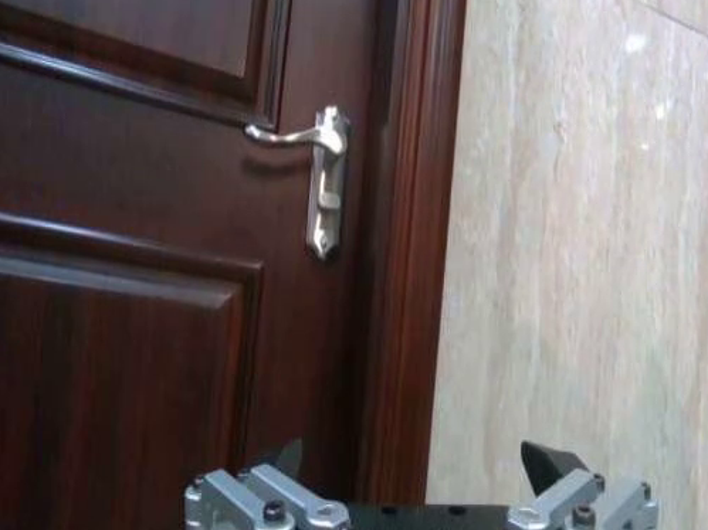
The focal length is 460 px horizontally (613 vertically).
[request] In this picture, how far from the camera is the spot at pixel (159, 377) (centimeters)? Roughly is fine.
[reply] About 54 centimeters.
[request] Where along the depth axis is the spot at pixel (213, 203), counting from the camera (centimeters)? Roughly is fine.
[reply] About 56 centimeters.
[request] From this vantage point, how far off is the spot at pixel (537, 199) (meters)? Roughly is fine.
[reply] About 0.55 meters.
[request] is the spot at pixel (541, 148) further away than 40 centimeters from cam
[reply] Yes.
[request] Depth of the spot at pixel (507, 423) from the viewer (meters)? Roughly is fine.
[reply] About 0.52 meters.
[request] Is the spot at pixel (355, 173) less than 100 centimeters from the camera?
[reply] Yes.
